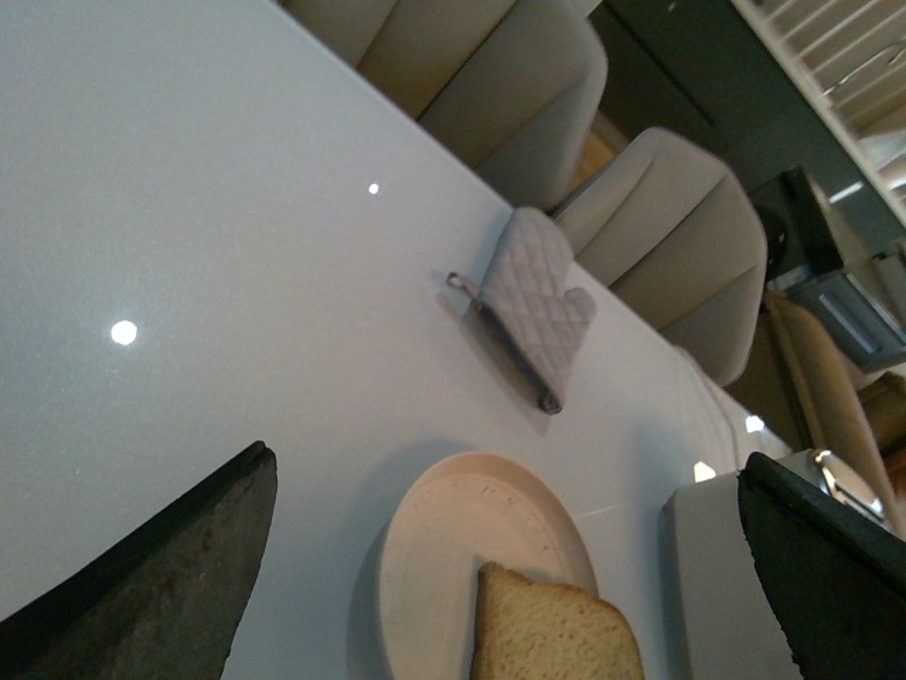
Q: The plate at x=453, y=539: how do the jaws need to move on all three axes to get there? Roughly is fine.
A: left 1 cm, down 27 cm, forward 22 cm
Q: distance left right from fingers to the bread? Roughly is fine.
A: right 6 cm
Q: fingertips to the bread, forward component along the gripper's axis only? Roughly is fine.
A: about 17 cm
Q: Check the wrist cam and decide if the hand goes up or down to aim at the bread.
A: down
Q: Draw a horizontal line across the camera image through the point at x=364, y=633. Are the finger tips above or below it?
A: above
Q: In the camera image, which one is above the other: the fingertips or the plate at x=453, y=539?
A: the fingertips
